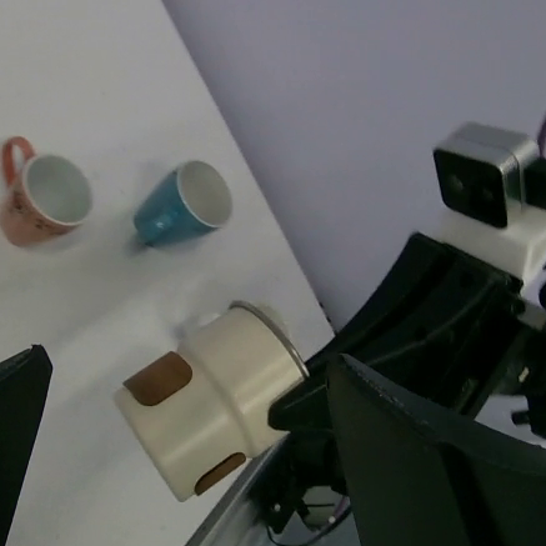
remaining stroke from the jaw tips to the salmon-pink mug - 0.296 m
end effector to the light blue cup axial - 0.321 m
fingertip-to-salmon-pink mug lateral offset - Left 0.133 m
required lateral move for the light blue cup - Left
